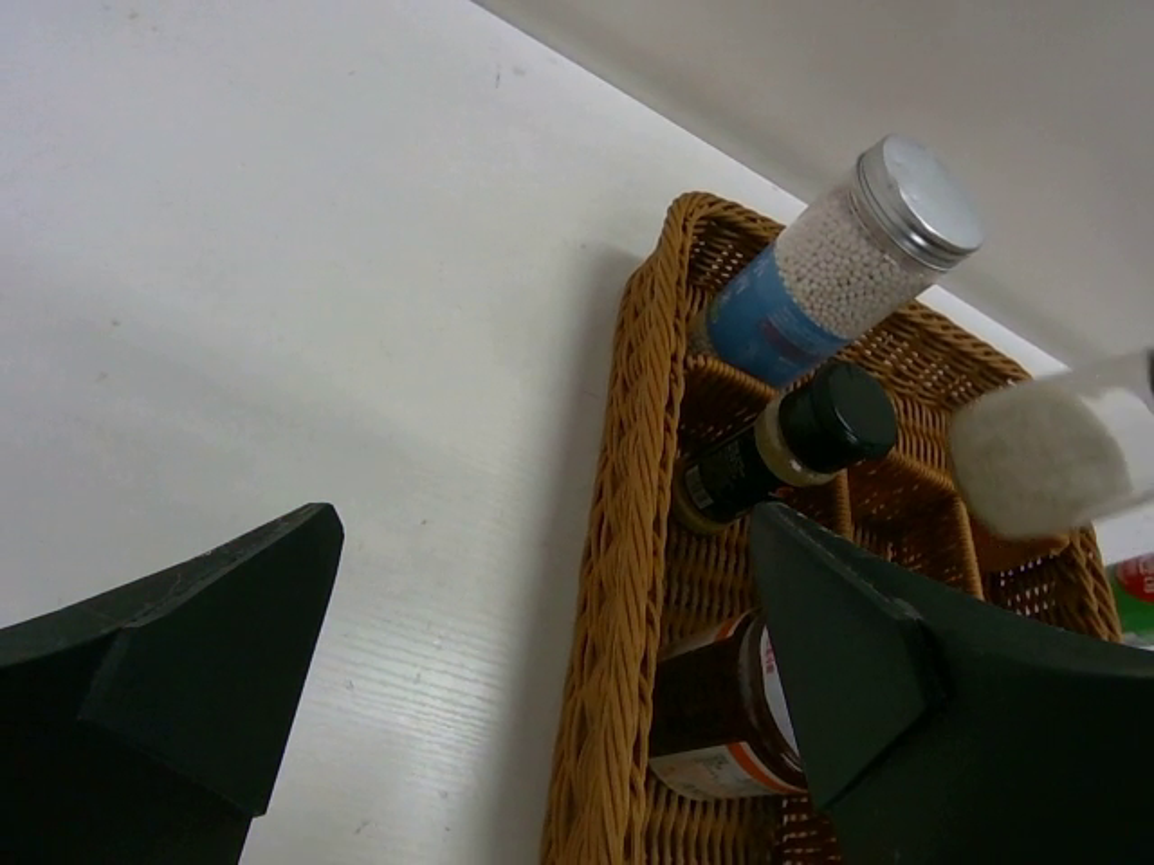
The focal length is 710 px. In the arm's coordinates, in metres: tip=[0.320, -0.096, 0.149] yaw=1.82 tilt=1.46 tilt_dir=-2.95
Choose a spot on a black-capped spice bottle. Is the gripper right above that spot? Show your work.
Black-capped spice bottle: pixel (723, 743)
Where the gripper would land: (373, 669)
Gap right in the image ~ 0.103 m
Gap up in the image ~ -0.026 m
Image right, in the arm's axes = (cos(yaw), sin(yaw)) = (cos(1.82), sin(1.82)) = (-0.247, 0.969)
Image up, in the arm's axes = (-sin(yaw), cos(yaw)) = (-0.969, -0.247)
Move = gap right * image right + gap up * image up = 0.103 * (-0.247, 0.969) + (-0.026) * (-0.969, -0.247) = (0.000, 0.106) m
Goal = tip + move = (0.320, -0.096) + (0.000, 0.106) = (0.320, 0.010) m
Length of the move = sqrt(0.000**2 + 0.106**2) = 0.106 m
Lined up (within 0.02 m)? 0.106 >= 0.02, so no
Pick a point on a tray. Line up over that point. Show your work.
Tray: pixel (659, 584)
Where the gripper would land: (373, 669)
Gap right in the image ~ 0.083 m
Gap up in the image ~ 0.025 m
Image right, in the arm's axes = (cos(yaw), sin(yaw)) = (cos(1.82), sin(1.82)) = (-0.247, 0.969)
Image up, in the arm's axes = (-sin(yaw), cos(yaw)) = (-0.969, -0.247)
Move = gap right * image right + gap up * image up = 0.083 * (-0.247, 0.969) + 0.025 * (-0.969, -0.247) = (-0.045, 0.074) m
Goal = tip + move = (0.320, -0.096) + (-0.045, 0.074) = (0.275, -0.022) m
Length of the move = sqrt((-0.045)**2 + 0.074**2) = 0.087 m
Lined up to begin with (within 0.02 m)? 0.087 >= 0.02, so no
